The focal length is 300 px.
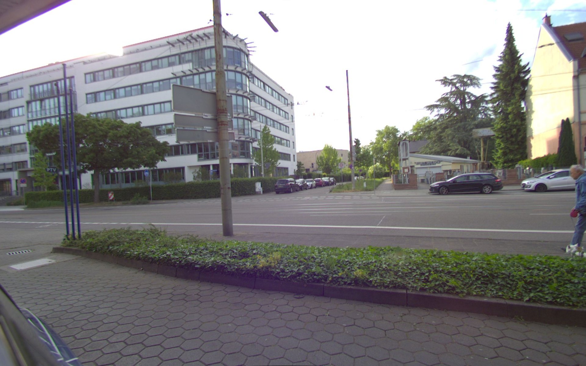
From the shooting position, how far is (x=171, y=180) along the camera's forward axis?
4095 centimetres

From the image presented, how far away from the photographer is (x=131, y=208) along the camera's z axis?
25743 mm

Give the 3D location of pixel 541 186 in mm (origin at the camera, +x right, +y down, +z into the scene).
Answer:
(17599, 303, 21185)

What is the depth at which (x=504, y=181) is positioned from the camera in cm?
2572

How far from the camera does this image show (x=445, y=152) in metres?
78.4

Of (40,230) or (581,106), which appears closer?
(40,230)

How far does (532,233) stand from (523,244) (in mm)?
2194

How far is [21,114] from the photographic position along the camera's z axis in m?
52.9

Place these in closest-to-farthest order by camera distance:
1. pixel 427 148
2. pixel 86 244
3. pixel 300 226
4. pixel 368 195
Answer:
1. pixel 86 244
2. pixel 300 226
3. pixel 368 195
4. pixel 427 148

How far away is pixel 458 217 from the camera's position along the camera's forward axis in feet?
36.8

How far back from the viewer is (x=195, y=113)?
8997 millimetres

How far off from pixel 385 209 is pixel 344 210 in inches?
77.9

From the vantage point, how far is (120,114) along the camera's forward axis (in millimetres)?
46262

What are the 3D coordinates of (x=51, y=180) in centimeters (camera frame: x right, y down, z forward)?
(-3344, -27, 4301)

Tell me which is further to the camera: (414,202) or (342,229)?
(414,202)

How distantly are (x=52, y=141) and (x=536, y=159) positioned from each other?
48643 mm

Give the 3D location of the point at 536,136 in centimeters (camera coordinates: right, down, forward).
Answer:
(2827, -509, 3470)

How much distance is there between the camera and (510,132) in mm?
38655

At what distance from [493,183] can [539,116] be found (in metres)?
18.7

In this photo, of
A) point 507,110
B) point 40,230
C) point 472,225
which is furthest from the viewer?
point 507,110

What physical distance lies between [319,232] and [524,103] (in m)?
41.3

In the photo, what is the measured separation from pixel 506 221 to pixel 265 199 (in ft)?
68.2
